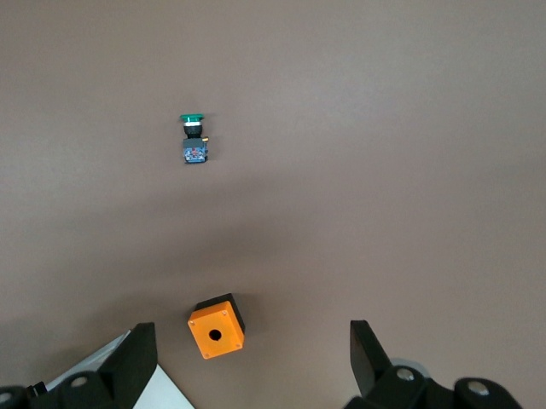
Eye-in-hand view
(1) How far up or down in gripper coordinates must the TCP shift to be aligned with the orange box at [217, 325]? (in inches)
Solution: You'd move 7.6 in down.
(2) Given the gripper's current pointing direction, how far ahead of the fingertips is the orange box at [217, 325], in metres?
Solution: 0.382 m forward.
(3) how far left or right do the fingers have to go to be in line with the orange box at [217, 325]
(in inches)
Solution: It comes to 3.3 in to the left.
